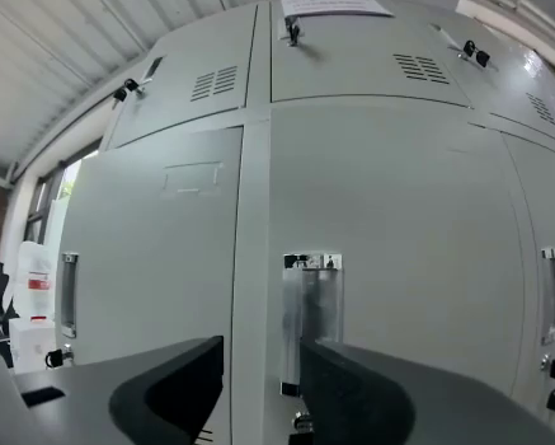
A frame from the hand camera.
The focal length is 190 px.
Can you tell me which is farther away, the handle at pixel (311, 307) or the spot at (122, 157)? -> The spot at (122, 157).
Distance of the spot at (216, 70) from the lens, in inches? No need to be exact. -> Roughly 10 inches.
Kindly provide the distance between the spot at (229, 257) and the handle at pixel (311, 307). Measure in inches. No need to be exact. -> Roughly 3 inches.
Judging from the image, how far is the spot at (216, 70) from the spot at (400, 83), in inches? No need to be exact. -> Roughly 10 inches.
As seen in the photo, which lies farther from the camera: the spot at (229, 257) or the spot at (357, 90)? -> The spot at (357, 90).
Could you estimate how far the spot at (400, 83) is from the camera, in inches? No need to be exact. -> Roughly 7 inches.
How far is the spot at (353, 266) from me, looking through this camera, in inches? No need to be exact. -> Roughly 6 inches.
